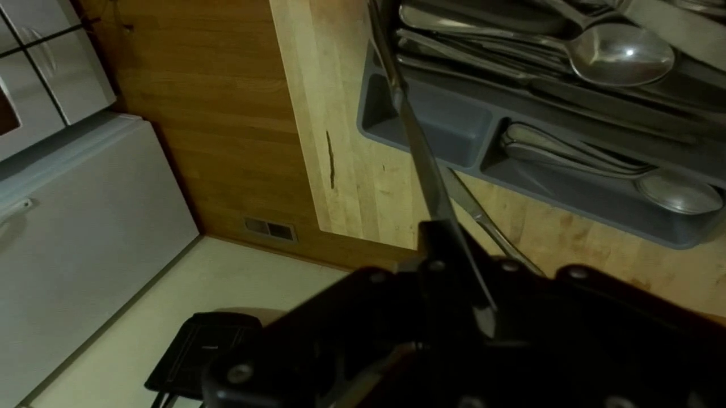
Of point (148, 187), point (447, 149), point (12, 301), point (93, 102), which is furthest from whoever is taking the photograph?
point (148, 187)

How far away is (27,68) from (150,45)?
1.506 ft

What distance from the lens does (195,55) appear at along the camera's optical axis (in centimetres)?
171.9

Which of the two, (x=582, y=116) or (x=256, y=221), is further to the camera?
(x=256, y=221)

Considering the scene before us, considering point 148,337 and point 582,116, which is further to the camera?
point 148,337

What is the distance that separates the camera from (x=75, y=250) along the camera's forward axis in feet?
5.93

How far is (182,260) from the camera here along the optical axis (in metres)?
2.36

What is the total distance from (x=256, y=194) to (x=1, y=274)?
1030 mm

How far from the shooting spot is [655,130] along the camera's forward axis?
0.33 m

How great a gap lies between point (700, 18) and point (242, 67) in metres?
1.62

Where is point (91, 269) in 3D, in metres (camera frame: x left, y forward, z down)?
(1.245, 1.889, 0.290)

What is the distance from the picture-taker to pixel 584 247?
1.443 feet

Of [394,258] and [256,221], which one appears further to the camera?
[256,221]

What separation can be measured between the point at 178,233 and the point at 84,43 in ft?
3.40

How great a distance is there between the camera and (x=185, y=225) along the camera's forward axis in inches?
94.60

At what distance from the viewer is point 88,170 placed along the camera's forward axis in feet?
5.92

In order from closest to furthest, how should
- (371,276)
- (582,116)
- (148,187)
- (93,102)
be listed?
(371,276)
(582,116)
(93,102)
(148,187)

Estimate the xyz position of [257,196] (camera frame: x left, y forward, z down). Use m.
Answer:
(0.557, 2.140, -0.046)

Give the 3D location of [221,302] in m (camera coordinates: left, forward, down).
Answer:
(0.731, 2.106, 0.490)

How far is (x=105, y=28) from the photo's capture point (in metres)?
1.82

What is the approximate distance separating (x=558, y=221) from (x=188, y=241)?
2373 millimetres

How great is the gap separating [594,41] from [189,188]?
234.2 cm

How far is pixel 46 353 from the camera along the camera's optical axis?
1.75 m
